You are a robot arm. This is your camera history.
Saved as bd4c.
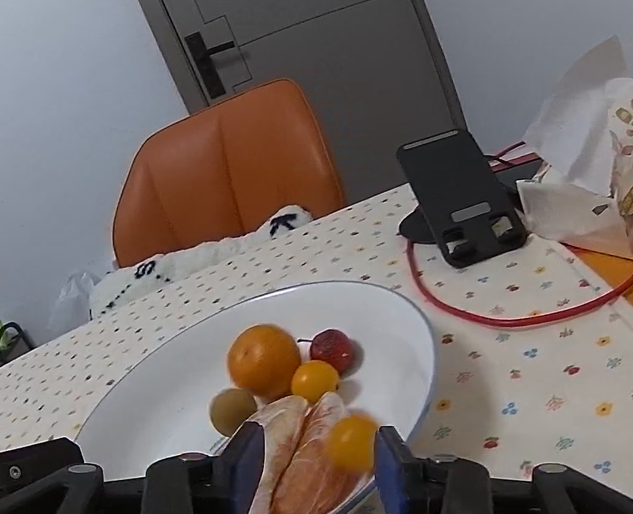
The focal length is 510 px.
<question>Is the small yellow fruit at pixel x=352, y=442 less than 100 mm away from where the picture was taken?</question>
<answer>No.</answer>
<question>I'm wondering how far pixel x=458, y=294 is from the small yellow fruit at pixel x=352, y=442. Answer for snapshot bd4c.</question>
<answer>Around 153 mm.</answer>
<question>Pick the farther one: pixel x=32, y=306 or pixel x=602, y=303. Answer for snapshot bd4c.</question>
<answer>Pixel x=32, y=306.</answer>
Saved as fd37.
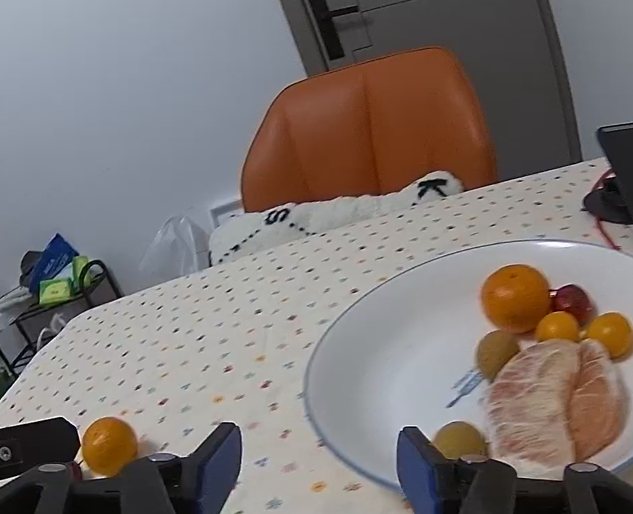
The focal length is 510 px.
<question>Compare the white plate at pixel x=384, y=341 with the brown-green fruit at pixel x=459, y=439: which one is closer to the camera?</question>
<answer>The brown-green fruit.</answer>
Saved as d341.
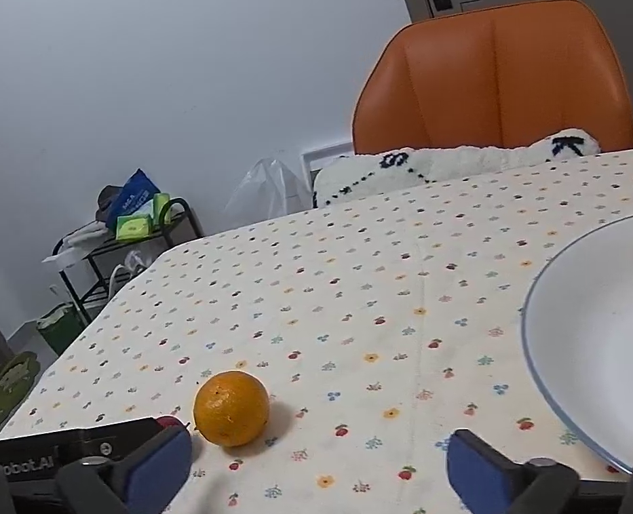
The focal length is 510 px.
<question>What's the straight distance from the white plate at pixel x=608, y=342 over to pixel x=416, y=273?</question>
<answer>Around 153 mm.</answer>
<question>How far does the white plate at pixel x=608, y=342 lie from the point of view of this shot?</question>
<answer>Around 214 mm.</answer>
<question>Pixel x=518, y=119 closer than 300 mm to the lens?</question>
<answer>No.</answer>
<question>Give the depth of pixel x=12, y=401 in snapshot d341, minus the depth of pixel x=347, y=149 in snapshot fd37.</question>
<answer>1076 mm.</answer>
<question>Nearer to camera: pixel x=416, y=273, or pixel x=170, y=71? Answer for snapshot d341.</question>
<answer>Pixel x=416, y=273.</answer>
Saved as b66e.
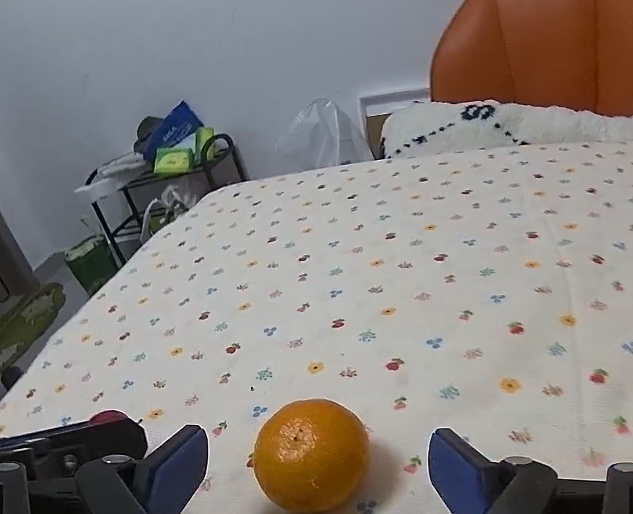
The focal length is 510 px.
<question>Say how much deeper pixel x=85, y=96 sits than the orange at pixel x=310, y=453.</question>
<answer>Around 1797 mm.</answer>
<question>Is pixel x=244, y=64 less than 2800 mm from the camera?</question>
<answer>Yes.</answer>
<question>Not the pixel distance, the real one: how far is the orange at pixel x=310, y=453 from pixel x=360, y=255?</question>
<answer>Around 172 mm.</answer>
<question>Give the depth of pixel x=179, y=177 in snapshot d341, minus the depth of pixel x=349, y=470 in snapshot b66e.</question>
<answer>1786 mm.</answer>
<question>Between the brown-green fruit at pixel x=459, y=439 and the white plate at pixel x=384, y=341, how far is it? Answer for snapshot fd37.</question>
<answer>Around 109 mm.</answer>
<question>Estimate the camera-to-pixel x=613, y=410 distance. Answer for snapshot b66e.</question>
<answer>Around 158 mm.</answer>
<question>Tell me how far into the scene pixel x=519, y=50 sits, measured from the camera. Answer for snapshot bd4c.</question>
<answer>Around 1152 mm.</answer>
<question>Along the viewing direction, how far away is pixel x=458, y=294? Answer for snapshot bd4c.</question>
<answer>Around 316 mm.</answer>
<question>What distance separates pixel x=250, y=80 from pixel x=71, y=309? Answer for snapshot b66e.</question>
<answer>Around 1278 mm.</answer>
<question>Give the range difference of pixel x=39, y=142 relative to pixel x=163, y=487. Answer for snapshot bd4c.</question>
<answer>Around 1518 mm.</answer>
